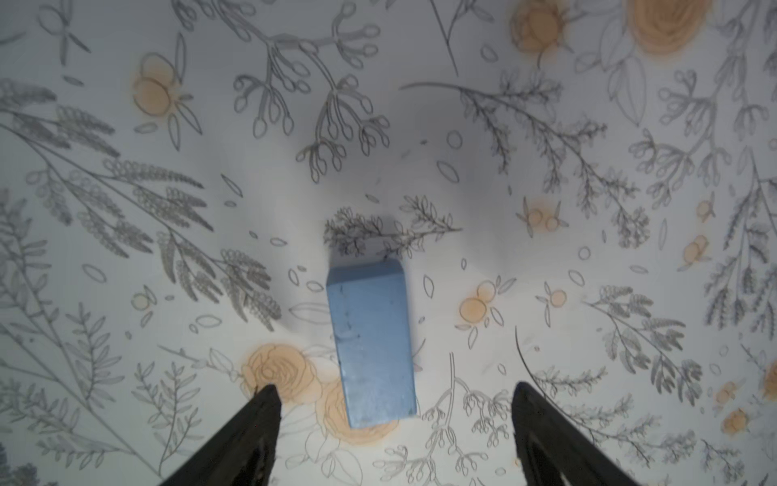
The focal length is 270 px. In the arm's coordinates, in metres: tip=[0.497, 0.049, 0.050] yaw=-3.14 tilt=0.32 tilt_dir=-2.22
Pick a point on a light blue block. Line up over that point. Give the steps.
Light blue block: at (365, 289)
Going straight down, the gripper lands at: (386, 372)
Offset right in the picture: about -0.007 m
Offset up in the picture: about 0.033 m
Picture right, in the arm's axes = (cos(yaw), sin(yaw)) = (cos(-3.14), sin(-3.14)) = (-1.000, -0.002)
Picture up, in the arm's axes = (-sin(yaw), cos(yaw)) = (0.002, -1.000)
Move = offset right * picture right + offset up * picture up = -0.007 * (-1.000, -0.002) + 0.033 * (0.002, -1.000) = (0.007, -0.033) m
Target = tip + move = (0.497, 0.049) + (0.007, -0.033) = (0.504, 0.016) m
Distance to move = sqrt(0.007^2 + (-0.033)^2) = 0.034 m
Lined up already (within 0.02 m)? 0.034 >= 0.02, so no
